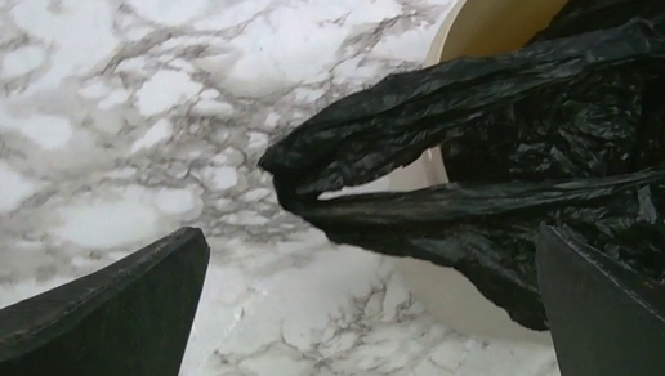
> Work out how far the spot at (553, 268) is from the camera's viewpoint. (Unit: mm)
Its depth is about 129 millimeters.
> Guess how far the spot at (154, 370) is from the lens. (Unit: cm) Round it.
12 centimeters or so.
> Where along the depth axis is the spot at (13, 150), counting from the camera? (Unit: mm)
Depth: 498 millimeters.
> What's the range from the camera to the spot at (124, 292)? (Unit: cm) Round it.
I'd say 11 centimeters.
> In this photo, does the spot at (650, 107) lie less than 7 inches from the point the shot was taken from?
No
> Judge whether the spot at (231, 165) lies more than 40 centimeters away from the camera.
Yes
